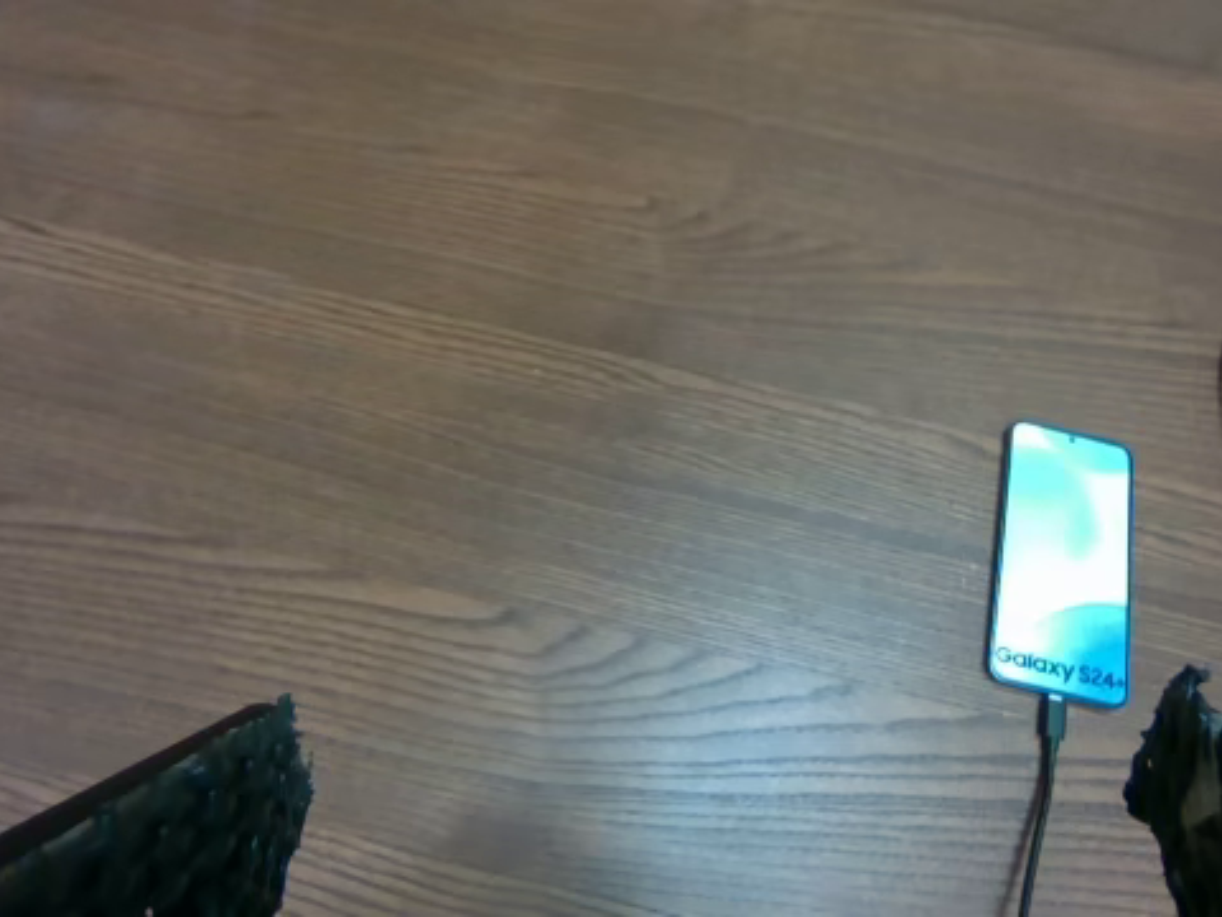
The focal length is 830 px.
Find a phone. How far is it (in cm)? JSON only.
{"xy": [1062, 564], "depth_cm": 46.2}
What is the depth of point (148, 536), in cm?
42.6
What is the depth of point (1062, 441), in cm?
49.2
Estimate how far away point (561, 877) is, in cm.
38.2
